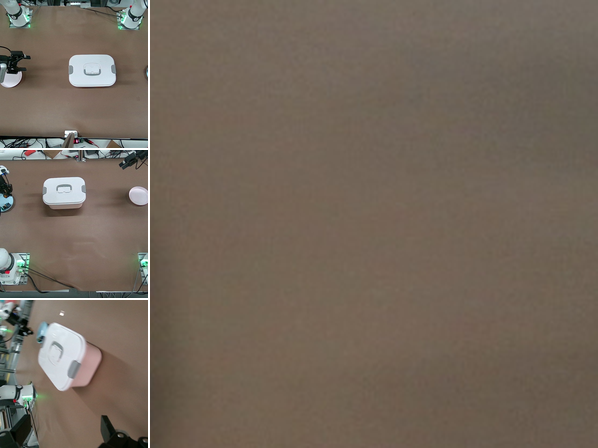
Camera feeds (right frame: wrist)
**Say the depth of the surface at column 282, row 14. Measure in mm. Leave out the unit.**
243

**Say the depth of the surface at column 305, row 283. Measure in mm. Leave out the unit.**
264

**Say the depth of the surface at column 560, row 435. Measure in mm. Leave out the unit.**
300

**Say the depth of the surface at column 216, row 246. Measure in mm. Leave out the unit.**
255

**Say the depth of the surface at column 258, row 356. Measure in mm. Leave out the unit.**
267

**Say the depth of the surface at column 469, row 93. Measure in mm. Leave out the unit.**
261

